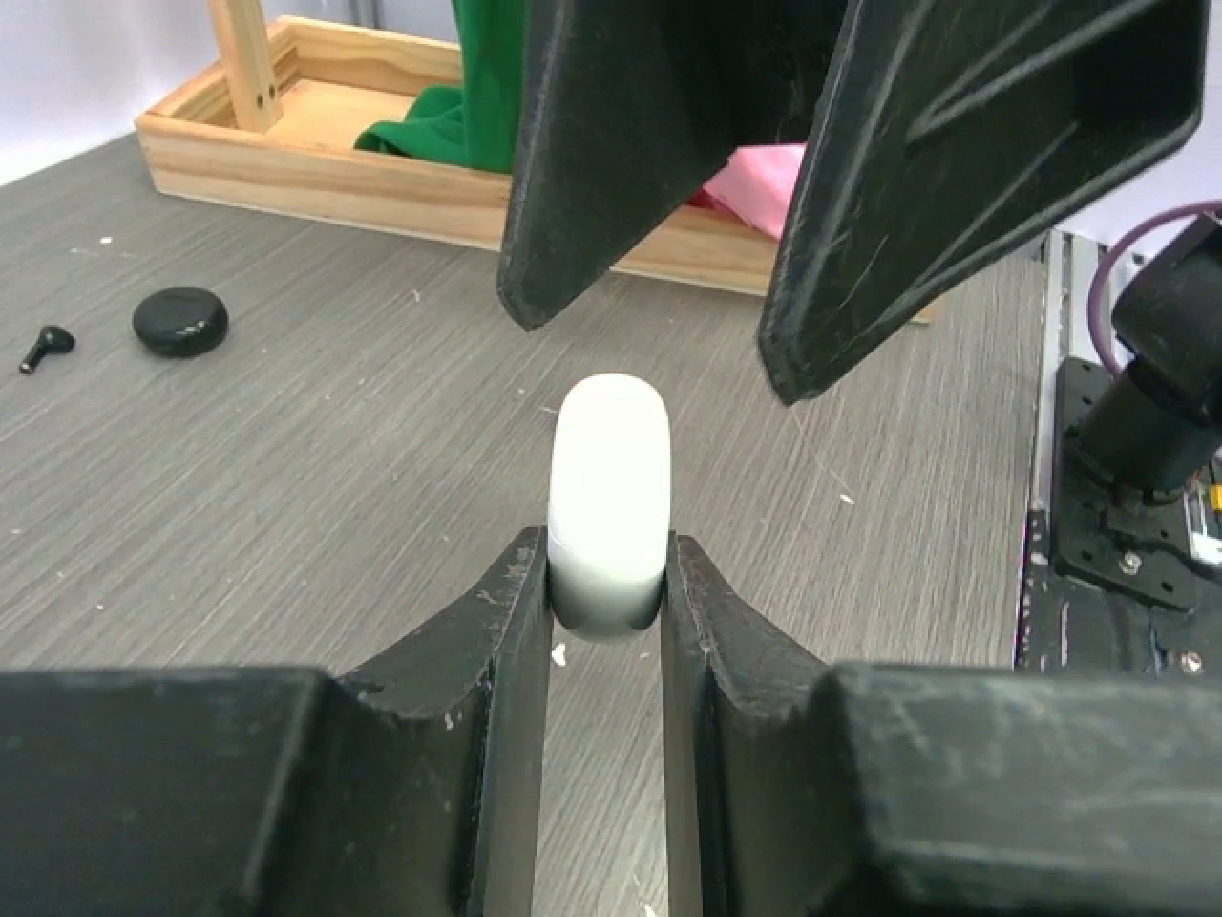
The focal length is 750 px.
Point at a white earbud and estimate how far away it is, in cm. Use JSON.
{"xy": [608, 505], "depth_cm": 11.8}
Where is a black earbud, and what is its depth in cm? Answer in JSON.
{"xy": [58, 339], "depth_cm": 41.1}
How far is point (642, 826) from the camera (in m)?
0.28
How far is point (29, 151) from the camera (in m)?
0.55
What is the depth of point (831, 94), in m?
0.10
